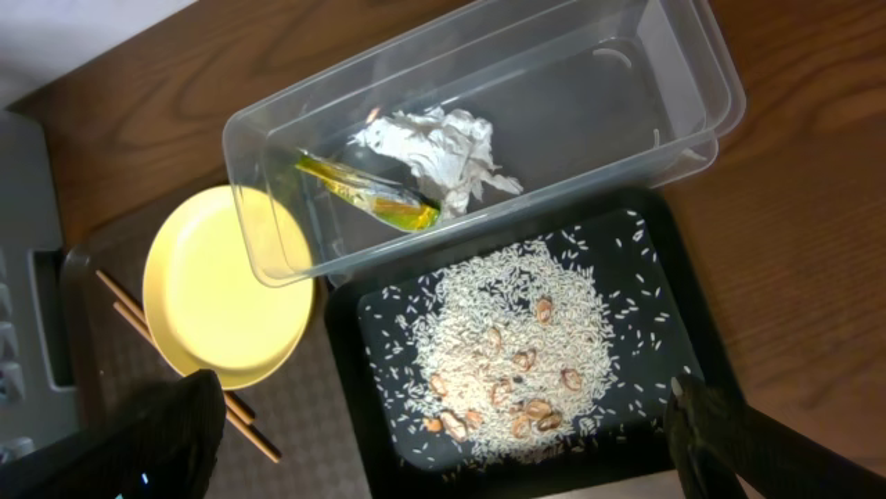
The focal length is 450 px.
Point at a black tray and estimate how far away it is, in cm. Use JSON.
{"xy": [604, 219], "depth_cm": 34.7}
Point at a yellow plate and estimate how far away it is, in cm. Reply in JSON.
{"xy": [226, 320], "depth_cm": 42.8}
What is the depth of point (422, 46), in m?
0.332
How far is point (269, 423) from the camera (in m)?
0.409
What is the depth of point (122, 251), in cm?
46.7
